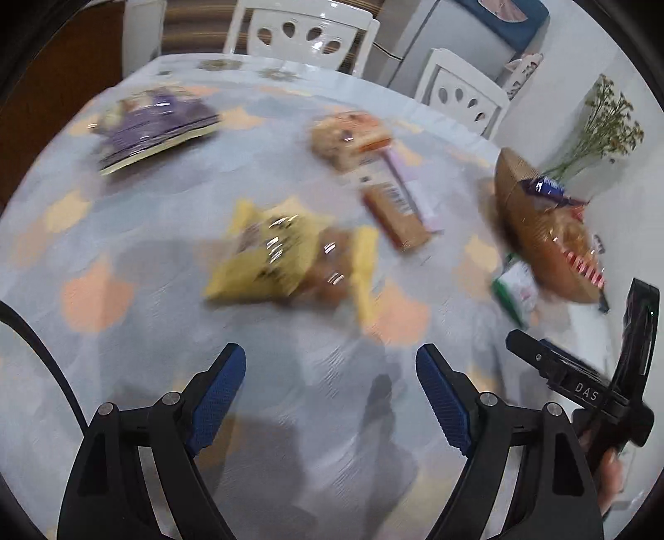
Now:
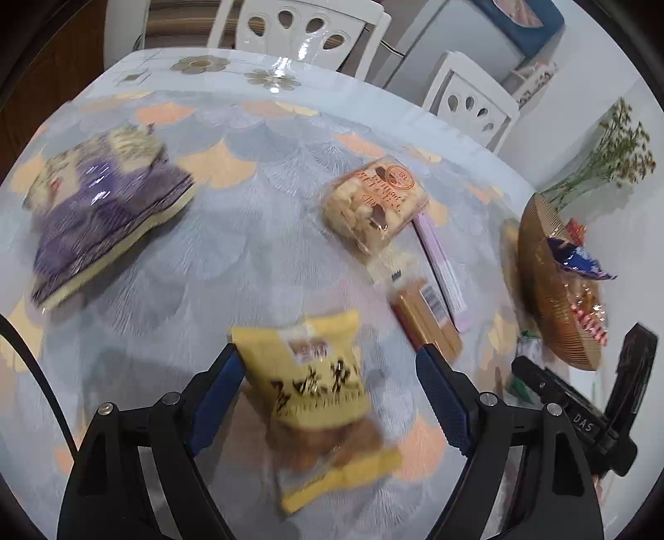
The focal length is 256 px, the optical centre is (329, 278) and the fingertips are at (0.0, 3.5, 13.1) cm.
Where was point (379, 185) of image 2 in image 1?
[349, 122]
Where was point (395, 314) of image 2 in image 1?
[364, 202]
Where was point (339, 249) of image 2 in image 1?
[321, 163]
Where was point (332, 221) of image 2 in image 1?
[316, 146]
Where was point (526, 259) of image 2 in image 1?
[503, 202]
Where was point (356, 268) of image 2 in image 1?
[334, 174]
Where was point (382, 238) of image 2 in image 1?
[349, 149]
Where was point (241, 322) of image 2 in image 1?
[246, 195]
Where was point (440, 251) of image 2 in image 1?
[410, 174]
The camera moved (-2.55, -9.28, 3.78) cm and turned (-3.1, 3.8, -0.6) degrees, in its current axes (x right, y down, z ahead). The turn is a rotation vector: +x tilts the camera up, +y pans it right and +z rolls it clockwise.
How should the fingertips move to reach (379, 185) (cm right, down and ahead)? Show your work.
Same point in image 1: (349, 122)
Lens distortion: too large to triangulate
Depth ≈ 15.9 cm
Right of the camera ≈ 3.3 cm
Down from the camera ≈ -6.1 cm
Offset = (right, down, depth) − fingertips = (3.3, -6.1, 15.9) − (0.0, 3.5, 13.1) = (3.3, -9.6, 2.8) cm
Between the fingers? no
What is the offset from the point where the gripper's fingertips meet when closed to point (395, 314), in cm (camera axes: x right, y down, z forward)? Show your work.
Same point in image 1: (364, 202)
Lens distortion: small
Without the rotation = (364, 202) rotated by (3.1, -3.8, 0.6) degrees = (348, 188)
Disparity in y = 188 − 314 = -126 px
Pixels from centre = 188 − 278 = -90 px
Depth = (focal length × move down − pixels from centre × move ahead) ÷ disparity = (256 × (-9.28) − (-90) × 3.78) ÷ (-126) = (-2375.68 − (-340.2)) ÷ (-126) = -2035.48 ÷ (-126) = 16.2 cm
Right of the camera ≈ 4.3 cm
Down from the camera ≈ 2.4 cm
Offset = (right, down, depth) − fingertips = (4.3, 2.4, 16.2) − (0.0, 3.5, 13.1) = (4.3, -1.1, 3.1) cm
Between the fingers? no
